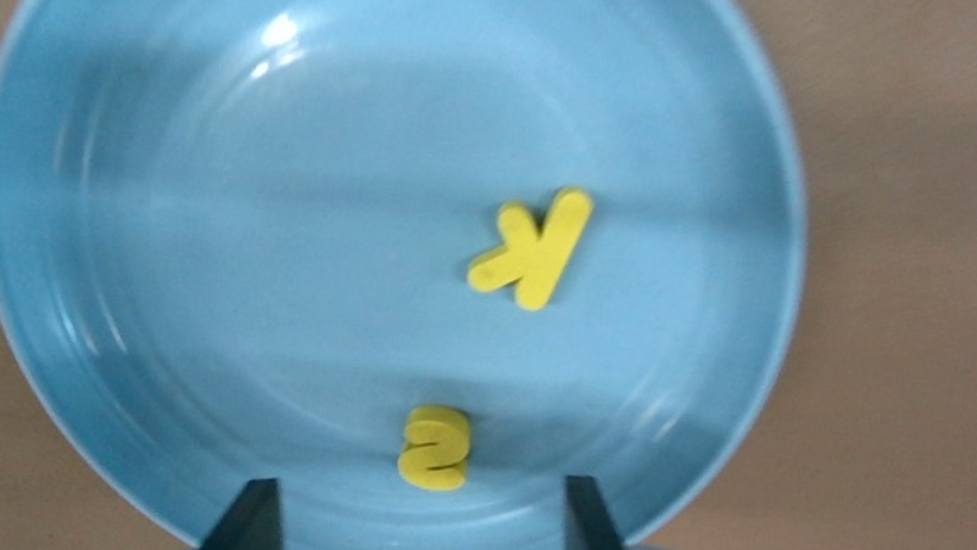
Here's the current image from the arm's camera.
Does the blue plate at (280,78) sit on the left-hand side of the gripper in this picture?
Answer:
yes
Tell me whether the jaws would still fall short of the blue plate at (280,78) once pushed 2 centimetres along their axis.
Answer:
no
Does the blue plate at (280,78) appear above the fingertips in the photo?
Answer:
yes
